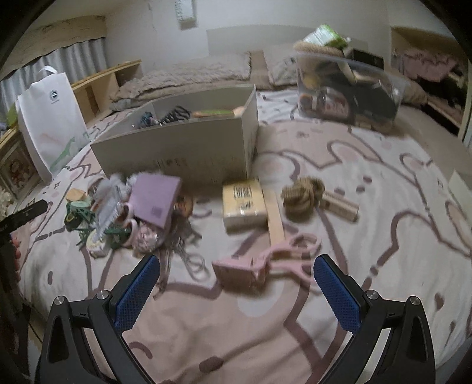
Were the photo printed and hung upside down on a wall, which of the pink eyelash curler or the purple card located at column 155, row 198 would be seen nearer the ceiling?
the pink eyelash curler
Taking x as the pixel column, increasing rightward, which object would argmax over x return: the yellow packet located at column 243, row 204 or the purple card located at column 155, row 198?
the yellow packet
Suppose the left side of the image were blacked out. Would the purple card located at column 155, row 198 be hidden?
yes
